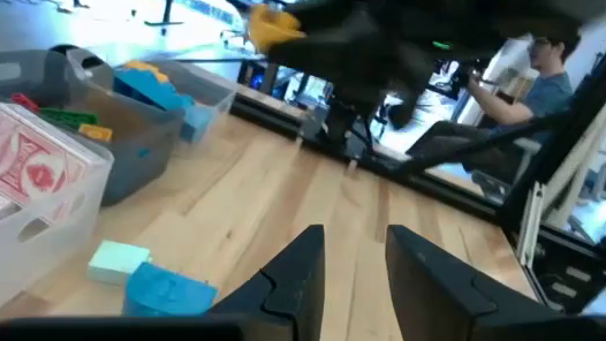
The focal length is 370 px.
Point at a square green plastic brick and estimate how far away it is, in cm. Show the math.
Pixel: (118, 259)
Edges: (115, 283), (123, 244)
Apparent size = √((123 − 115)² + (283 − 244)²) = 40 px
Physical size ≈ 3.4 cm
Depth = focal length × physical size ÷ apparent size = 370 × 3.4 ÷ 40 = 31.4 cm
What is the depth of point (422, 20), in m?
0.263
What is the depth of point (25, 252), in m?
0.250
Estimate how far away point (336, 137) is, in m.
0.695
